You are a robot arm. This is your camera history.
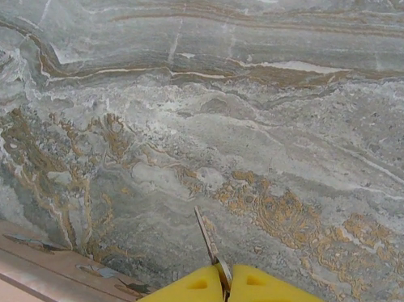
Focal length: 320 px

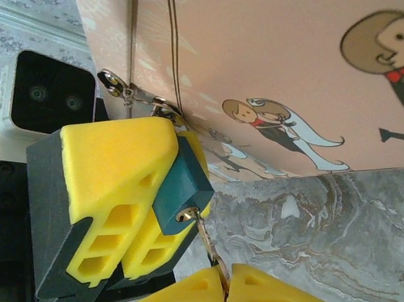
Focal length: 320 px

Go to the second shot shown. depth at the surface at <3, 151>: 16.4 cm
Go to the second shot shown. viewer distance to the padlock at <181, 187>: 9.9 cm
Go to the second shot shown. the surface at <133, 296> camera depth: 14.7 cm
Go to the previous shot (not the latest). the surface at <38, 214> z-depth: 19.4 cm
